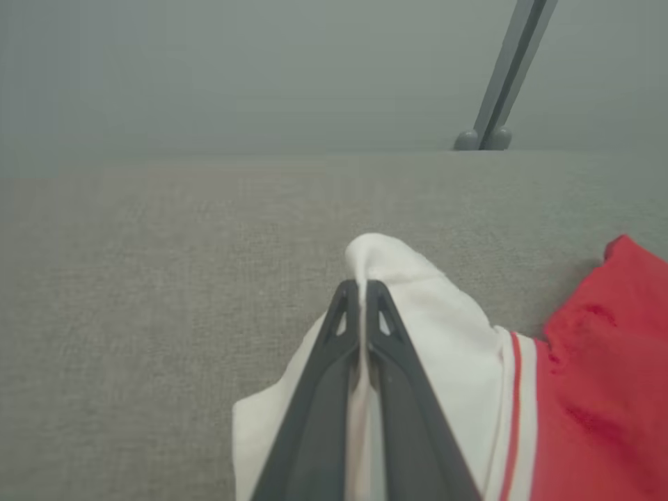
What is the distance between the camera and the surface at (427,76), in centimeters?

around 52.3 centimeters

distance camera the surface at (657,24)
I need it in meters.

around 0.486 meters

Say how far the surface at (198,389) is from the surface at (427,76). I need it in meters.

around 0.538 meters

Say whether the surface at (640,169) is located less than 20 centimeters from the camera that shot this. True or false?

false

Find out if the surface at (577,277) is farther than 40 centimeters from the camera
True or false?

false

